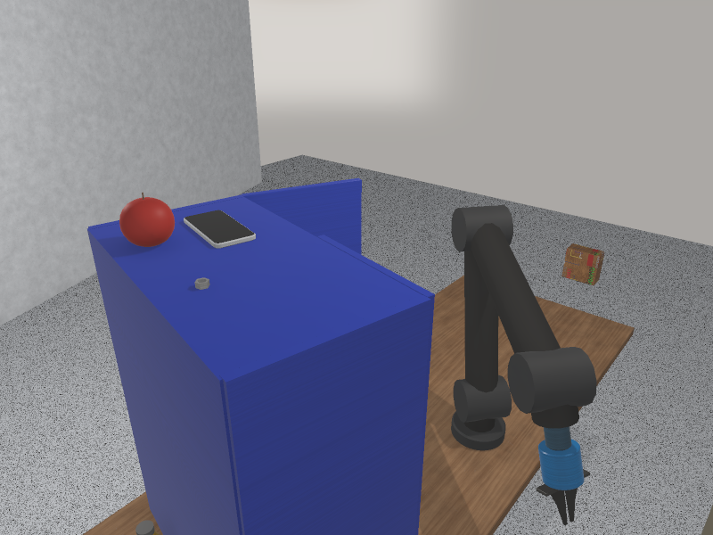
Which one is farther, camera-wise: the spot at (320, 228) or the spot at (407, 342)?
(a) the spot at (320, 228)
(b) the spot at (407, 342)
(a) the spot at (320, 228)
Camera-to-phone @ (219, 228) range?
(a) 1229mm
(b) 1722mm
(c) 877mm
(c) 877mm
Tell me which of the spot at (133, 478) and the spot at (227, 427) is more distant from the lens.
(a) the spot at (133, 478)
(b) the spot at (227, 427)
(a) the spot at (133, 478)
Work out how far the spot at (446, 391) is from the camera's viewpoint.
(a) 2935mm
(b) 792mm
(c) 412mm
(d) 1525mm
(d) 1525mm
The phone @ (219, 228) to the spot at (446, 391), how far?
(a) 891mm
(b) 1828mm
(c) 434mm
(a) 891mm
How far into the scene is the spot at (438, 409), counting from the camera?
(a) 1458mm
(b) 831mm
(a) 1458mm
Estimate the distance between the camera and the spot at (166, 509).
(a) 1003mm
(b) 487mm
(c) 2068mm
(a) 1003mm
